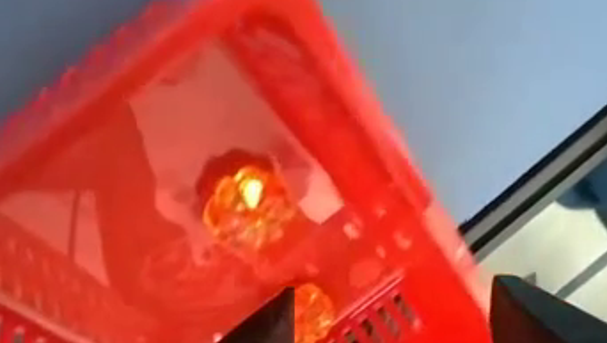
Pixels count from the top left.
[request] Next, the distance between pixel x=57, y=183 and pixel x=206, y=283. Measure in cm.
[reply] 5.3 cm
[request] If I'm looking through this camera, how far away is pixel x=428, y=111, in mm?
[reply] 172 mm
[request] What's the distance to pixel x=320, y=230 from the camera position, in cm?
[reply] 17.2 cm
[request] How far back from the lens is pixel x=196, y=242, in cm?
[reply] 15.9 cm
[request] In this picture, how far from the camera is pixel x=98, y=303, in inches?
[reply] 6.3 in
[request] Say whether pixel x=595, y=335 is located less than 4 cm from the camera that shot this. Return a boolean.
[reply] false
